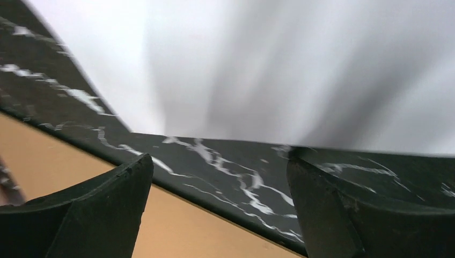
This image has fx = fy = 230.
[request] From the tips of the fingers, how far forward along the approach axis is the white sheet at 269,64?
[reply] About 0.6 inches
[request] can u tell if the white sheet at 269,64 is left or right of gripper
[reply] Right
